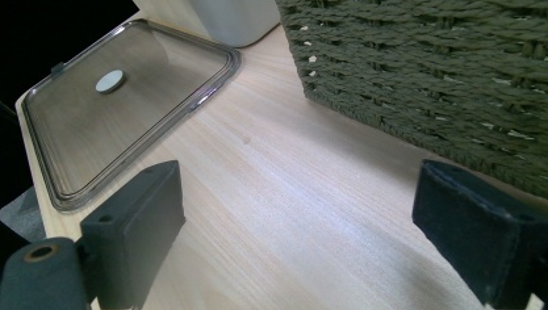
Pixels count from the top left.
How far back is point (34, 128) relative to point (404, 181), as seen by the camera? Answer: Roughly 182 mm farther from the camera.
What's the front-to-back distance from point (84, 193) to point (79, 44), relative to the camera? Answer: Approximately 803 mm.
Give me the range from the camera to point (364, 221). Answer: Point (364, 221) sits about 139 mm away.
